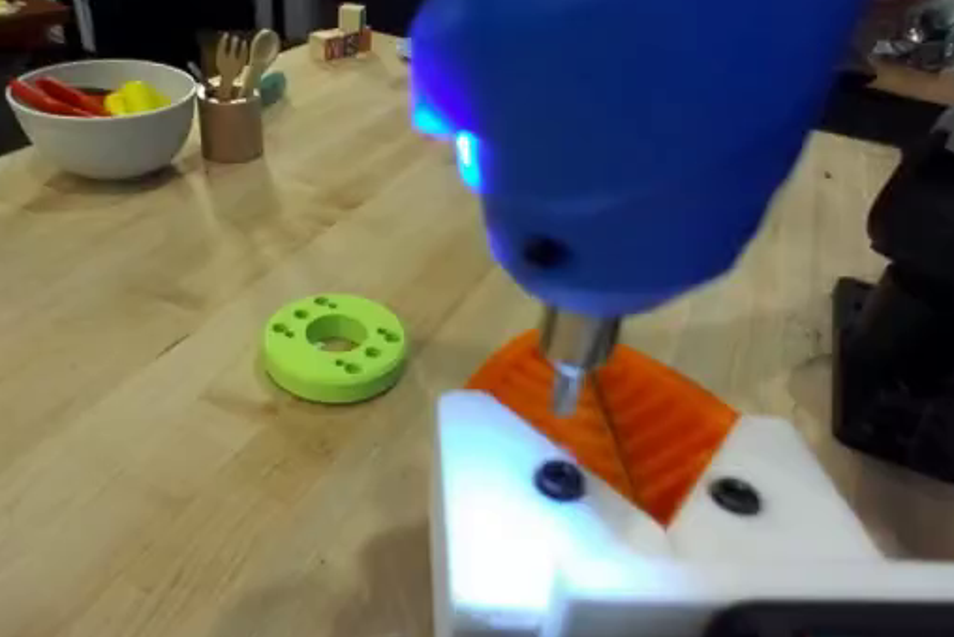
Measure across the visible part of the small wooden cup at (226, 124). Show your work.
Physical size ≈ 5.6 cm
Endpoints: (200, 124), (261, 124)
Size in the image = 261 − 200 = 61 px
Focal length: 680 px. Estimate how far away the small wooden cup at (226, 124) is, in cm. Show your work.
Depth = focal length × physical size / size in the image = 680 × 5.6 / 61 = 62.4 cm
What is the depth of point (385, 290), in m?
0.498
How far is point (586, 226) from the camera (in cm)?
7.4
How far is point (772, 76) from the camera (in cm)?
6.4
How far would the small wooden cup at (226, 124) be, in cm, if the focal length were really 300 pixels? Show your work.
Depth = focal length × physical size / size in the image = 300 × 5.6 / 61 = 27.5 cm
